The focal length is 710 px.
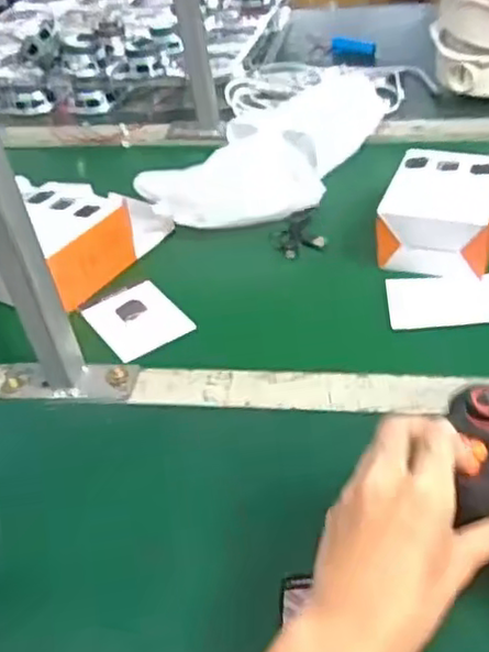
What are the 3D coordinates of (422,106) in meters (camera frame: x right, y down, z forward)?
(0.249, -0.302, 0.982)

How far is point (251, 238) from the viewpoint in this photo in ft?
2.39

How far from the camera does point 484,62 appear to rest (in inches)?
33.26

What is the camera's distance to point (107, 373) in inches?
23.11

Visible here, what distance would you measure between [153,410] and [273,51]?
74.1cm

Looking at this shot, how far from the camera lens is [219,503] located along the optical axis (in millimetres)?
480

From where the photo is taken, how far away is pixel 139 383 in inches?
22.79

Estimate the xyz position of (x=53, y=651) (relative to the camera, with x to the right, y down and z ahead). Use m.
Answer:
(-0.113, 0.195, 0.424)

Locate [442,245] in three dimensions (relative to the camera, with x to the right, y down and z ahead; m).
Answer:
(0.177, -0.070, 0.618)

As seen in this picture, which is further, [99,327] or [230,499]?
[99,327]

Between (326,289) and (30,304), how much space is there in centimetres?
26.3

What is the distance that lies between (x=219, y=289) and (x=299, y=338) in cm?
10.0

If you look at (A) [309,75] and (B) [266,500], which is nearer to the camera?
(B) [266,500]

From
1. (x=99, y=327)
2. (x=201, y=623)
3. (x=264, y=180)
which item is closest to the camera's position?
(x=201, y=623)

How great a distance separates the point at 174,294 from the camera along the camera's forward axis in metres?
0.68

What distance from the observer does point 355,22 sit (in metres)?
1.15

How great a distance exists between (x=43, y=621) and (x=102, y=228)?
14.42 inches

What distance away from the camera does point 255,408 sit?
538 mm

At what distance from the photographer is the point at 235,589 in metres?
0.43

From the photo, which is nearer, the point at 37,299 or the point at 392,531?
the point at 392,531

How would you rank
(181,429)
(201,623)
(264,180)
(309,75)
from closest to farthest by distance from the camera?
1. (201,623)
2. (181,429)
3. (264,180)
4. (309,75)

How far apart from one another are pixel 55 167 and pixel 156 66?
0.760ft

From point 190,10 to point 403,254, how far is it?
382mm
